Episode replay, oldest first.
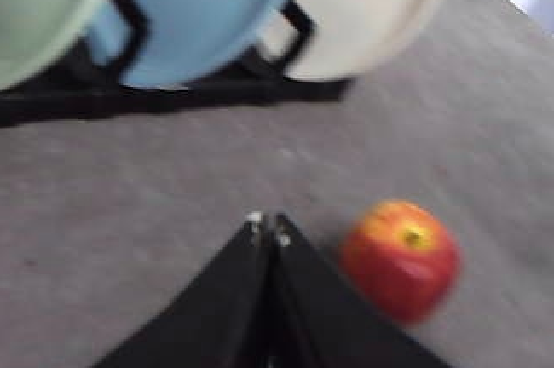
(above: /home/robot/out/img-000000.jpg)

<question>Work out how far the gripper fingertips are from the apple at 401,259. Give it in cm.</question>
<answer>34.5cm</answer>
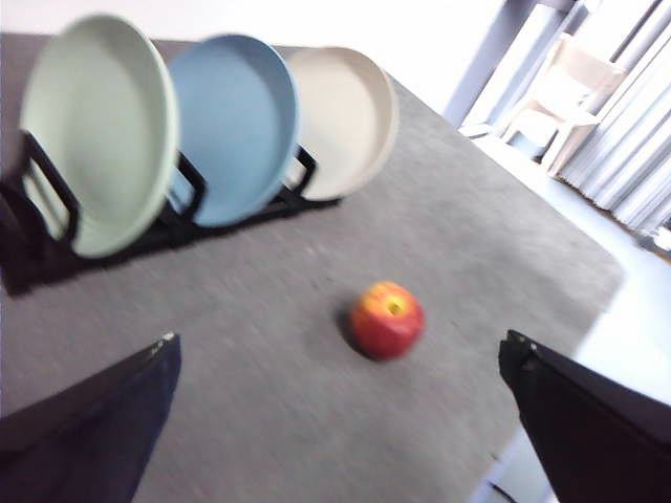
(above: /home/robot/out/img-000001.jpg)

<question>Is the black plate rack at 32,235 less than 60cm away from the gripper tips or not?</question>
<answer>Yes</answer>
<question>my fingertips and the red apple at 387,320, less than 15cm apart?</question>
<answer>No</answer>
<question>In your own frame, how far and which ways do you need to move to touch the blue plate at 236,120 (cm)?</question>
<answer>Left 11.6cm / up 2.5cm / forward 41.9cm</answer>
